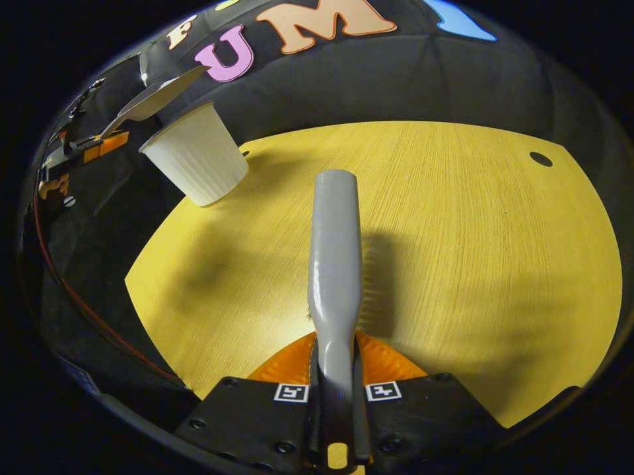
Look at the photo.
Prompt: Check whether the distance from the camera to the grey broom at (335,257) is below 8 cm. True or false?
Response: False

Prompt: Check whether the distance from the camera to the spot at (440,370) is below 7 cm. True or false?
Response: False

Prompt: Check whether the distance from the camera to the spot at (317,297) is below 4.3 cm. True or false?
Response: False

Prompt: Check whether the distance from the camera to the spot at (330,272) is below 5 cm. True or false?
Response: False

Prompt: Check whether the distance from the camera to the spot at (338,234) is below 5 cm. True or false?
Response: False

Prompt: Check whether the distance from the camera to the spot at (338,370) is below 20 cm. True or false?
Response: True

